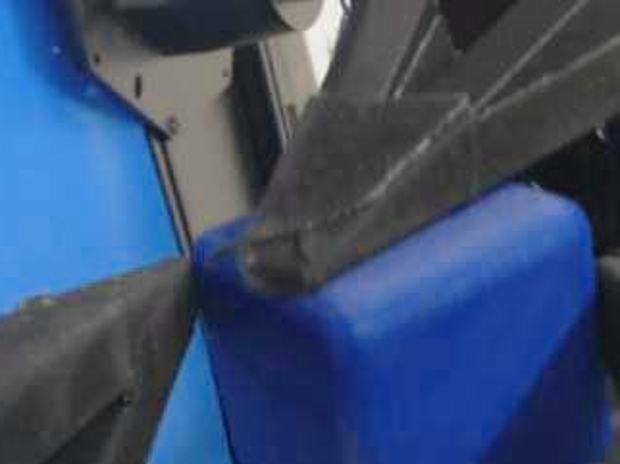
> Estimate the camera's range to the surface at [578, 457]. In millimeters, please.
about 163 millimeters
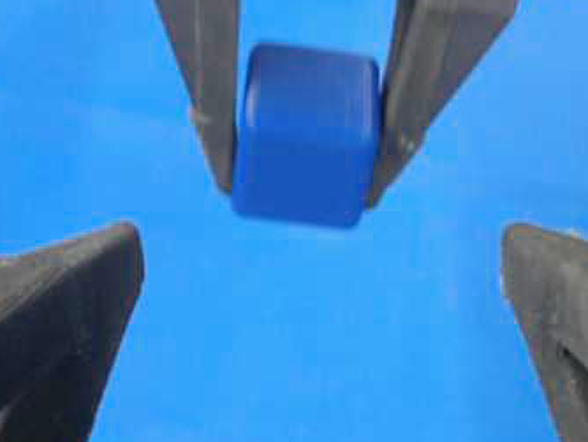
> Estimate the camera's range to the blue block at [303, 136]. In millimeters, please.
about 255 millimeters
